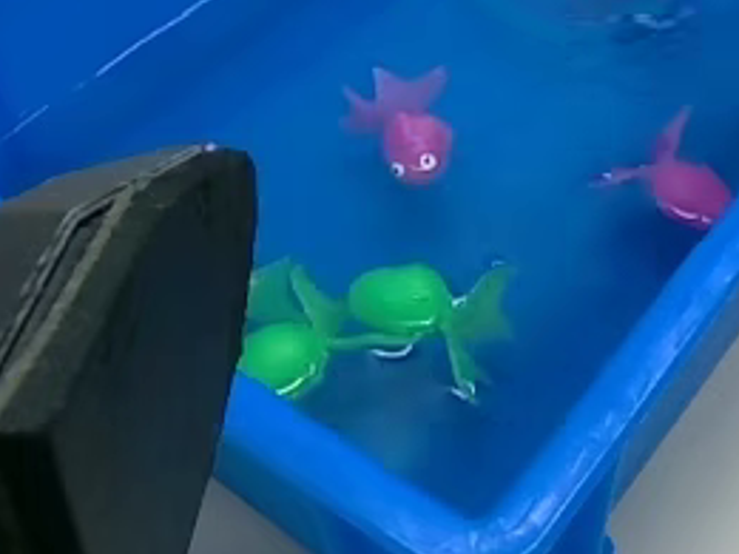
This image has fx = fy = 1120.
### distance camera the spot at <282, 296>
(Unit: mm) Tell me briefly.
The distance from the camera to the spot at <282, 296> is 266 mm.

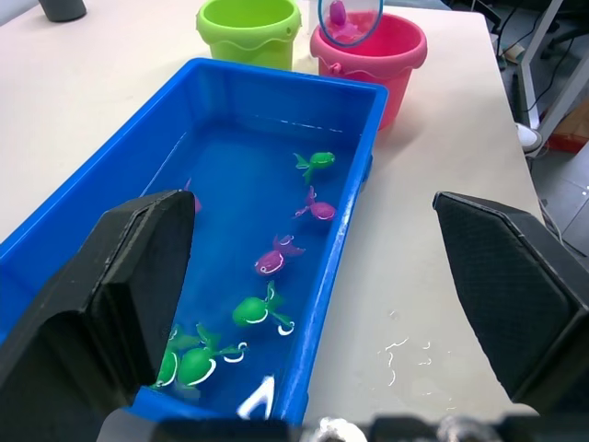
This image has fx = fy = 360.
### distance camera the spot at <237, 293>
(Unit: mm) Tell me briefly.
The distance from the camera to the spot at <237, 293> is 253 mm.

